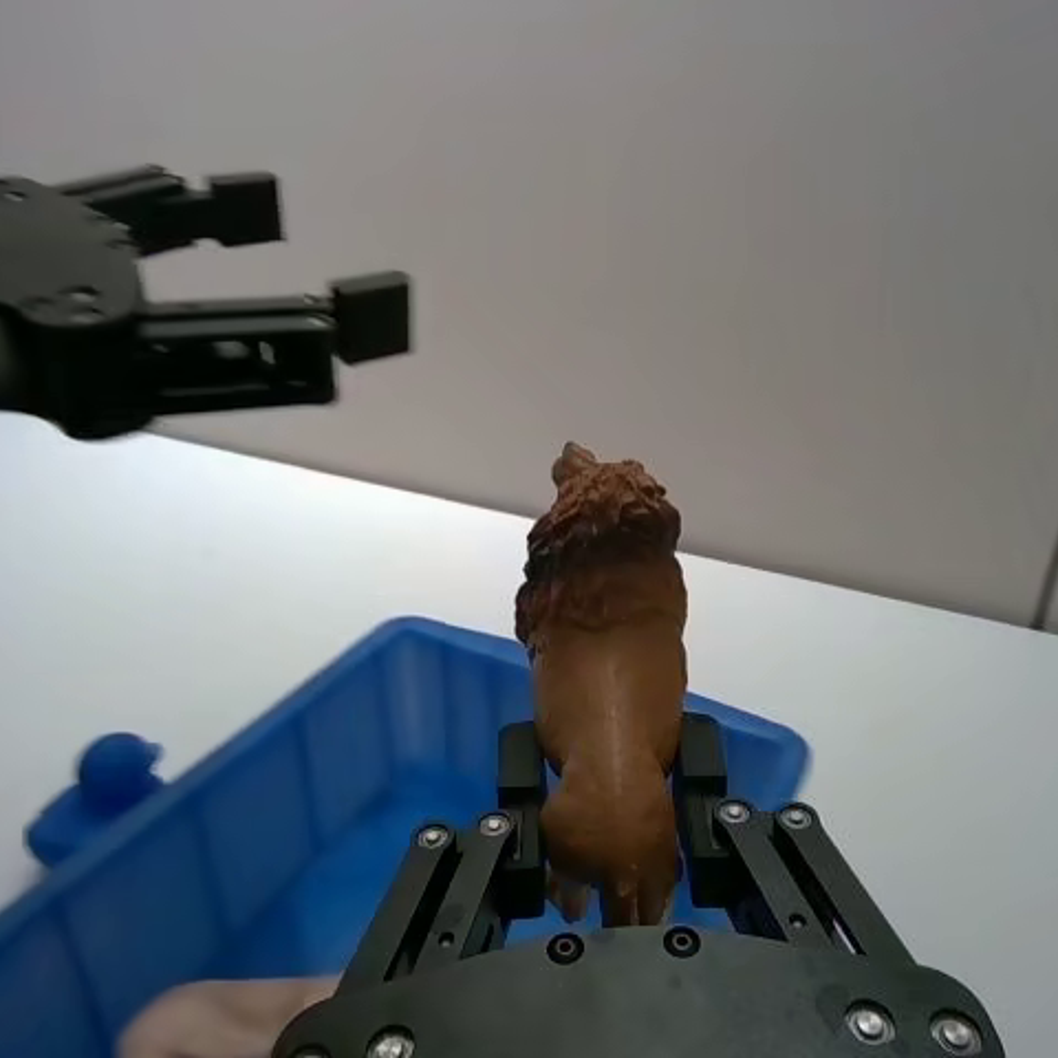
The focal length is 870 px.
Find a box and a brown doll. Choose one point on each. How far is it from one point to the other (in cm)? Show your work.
Box: pixel (303, 730), depth ≈ 31.5 cm
Brown doll: pixel (607, 640), depth ≈ 16.6 cm
Gap in the image plane ≈ 11.8 cm
Depth gap = 31.5 - 16.6 = 14.9 cm
Distance = sqrt(gap in the image plane^2 + depth gap^2) = sqrt(11.8^2 + 14.9^2) = 19.0 cm
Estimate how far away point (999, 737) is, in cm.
41.5
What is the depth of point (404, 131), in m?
0.56
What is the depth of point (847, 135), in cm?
45.2
